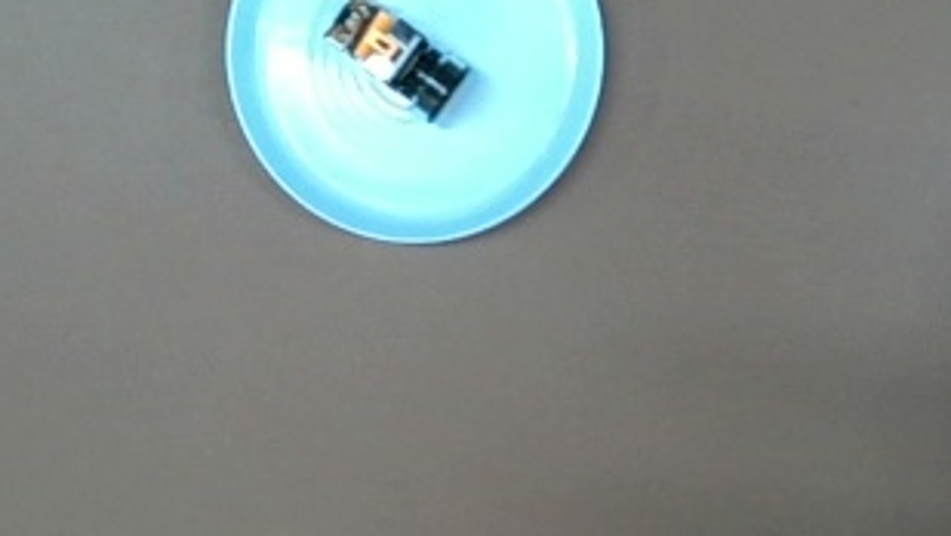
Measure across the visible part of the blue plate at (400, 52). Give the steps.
Real span: about 18.5 cm
Opposite edges: (229, 52), (601, 52)
Span in pixels = 601 - 229 = 372 px
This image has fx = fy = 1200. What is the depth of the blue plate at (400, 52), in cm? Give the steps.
Depth = focal length * real span / span in pixels = 1200 * 18.5 / 372 = 59.7 cm
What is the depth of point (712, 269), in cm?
61.4
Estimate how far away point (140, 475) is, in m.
0.629
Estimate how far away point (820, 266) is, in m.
0.612
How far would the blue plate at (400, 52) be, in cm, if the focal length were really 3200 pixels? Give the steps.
Depth = focal length * real span / span in pixels = 3200 * 18.5 / 372 = 159.1 cm
